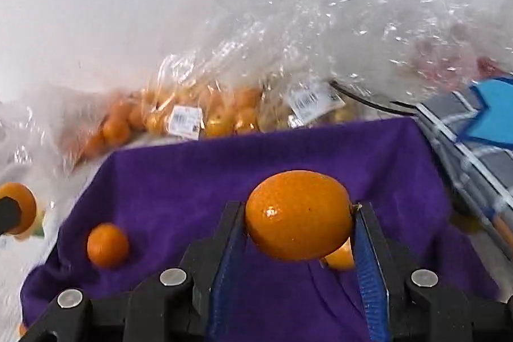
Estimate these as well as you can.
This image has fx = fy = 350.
the oval orange fruit seen at x=299, y=212 width estimate (mm) = 33
